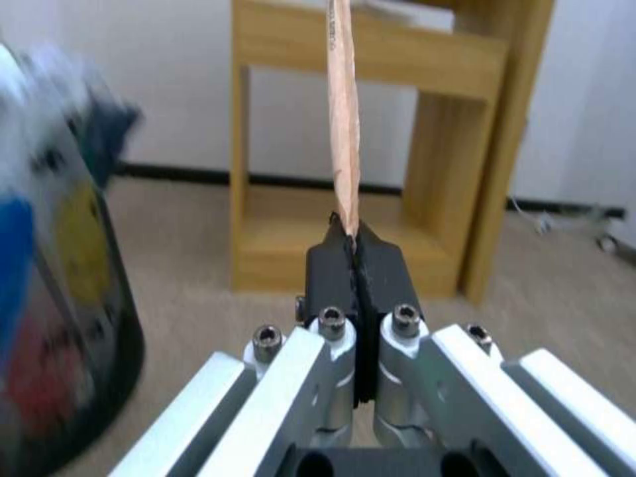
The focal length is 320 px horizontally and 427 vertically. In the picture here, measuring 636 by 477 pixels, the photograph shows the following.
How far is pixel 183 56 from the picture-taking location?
1.088 meters

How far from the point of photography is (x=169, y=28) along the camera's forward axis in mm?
1064

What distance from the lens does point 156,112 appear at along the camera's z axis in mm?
1135

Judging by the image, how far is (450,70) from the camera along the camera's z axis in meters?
0.666

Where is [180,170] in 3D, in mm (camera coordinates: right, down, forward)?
(-521, -186, 1194)

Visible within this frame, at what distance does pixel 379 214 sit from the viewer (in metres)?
1.004

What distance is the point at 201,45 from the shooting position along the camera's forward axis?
1080 millimetres

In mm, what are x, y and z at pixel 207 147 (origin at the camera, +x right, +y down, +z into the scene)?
(-413, -247, 1177)

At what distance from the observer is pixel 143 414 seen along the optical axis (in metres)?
0.487

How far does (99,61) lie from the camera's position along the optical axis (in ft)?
3.586

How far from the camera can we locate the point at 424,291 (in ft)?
2.719
